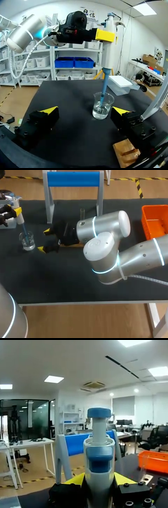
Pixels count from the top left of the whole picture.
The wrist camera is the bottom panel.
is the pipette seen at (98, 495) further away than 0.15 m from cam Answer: no
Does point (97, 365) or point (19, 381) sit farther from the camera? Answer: point (19, 381)
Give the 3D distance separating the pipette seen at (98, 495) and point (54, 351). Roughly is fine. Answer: 2.7 m
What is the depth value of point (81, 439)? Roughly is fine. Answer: 0.4 m
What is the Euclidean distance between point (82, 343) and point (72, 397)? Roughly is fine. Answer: 3.6 m
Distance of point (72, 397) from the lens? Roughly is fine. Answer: 5.3 m
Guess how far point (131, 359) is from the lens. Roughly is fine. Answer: 2.2 m
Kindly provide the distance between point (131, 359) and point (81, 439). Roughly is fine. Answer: 2.7 m
